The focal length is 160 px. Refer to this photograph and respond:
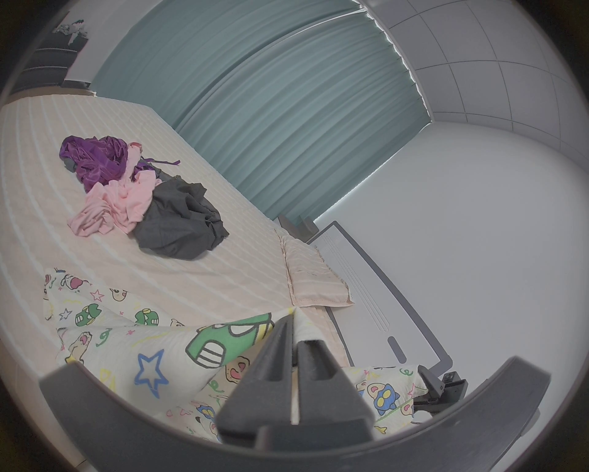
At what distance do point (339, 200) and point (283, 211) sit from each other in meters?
0.68

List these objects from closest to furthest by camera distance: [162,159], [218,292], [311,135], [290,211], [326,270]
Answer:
[218,292]
[162,159]
[326,270]
[311,135]
[290,211]

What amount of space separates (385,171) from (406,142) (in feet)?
2.09

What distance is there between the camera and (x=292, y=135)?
4.564 ft

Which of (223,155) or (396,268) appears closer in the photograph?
(396,268)

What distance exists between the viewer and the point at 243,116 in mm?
1209

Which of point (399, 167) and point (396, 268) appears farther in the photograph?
point (399, 167)

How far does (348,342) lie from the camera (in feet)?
2.57

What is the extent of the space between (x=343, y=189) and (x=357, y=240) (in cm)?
80.5

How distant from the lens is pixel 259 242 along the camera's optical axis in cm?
92.4

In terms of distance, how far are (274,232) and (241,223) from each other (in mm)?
405

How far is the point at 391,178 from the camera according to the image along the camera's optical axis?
4.737 ft

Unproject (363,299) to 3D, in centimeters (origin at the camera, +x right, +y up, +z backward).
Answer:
(43.4, -39.4, -89.6)

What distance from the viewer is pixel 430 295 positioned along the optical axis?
2.129 feet

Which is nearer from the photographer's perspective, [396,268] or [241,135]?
[396,268]

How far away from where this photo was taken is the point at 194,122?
112.8cm

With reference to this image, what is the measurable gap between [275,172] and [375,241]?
1.14 meters

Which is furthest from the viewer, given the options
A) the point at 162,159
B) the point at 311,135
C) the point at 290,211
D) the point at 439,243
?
the point at 290,211

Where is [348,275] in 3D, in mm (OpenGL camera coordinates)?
(394, -280, -1088)

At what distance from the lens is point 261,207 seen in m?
1.71

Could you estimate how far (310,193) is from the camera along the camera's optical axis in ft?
5.79

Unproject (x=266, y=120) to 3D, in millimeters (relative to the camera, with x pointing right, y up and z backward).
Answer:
(-255, 1075, -1274)

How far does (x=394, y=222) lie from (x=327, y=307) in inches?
32.45
